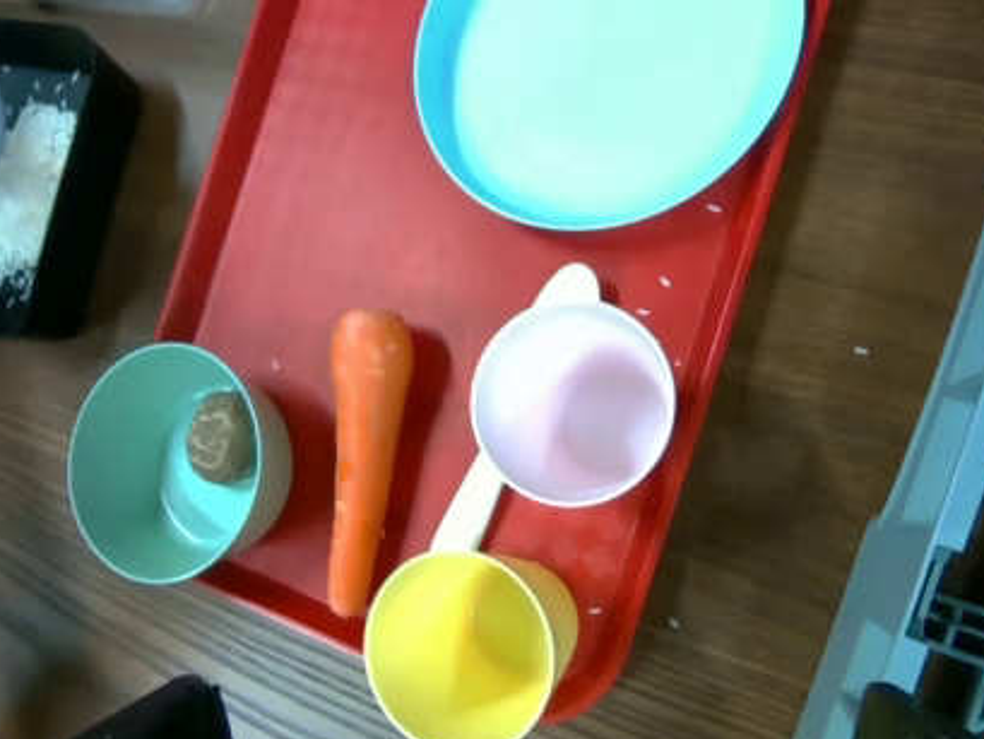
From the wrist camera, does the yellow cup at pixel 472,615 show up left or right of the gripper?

left

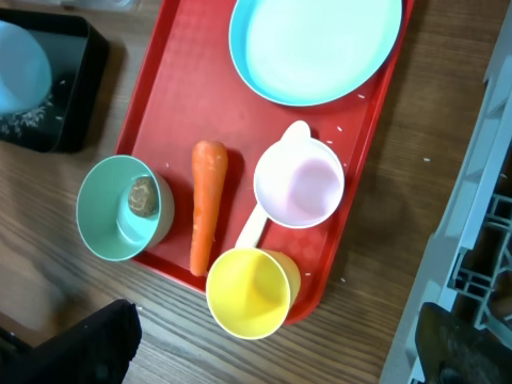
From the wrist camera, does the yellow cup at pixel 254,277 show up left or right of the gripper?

left

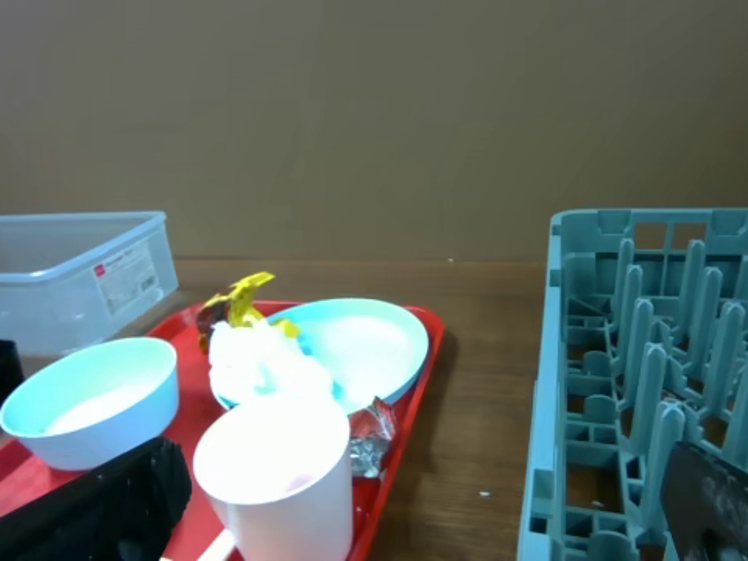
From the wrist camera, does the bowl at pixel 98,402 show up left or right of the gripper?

left

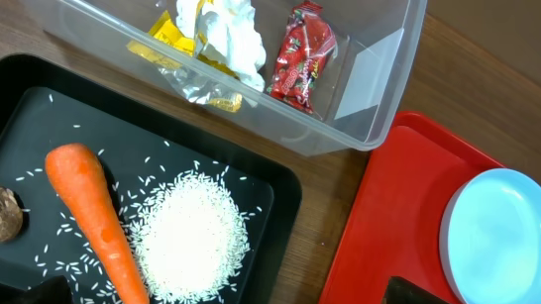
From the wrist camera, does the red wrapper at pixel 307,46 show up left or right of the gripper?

right

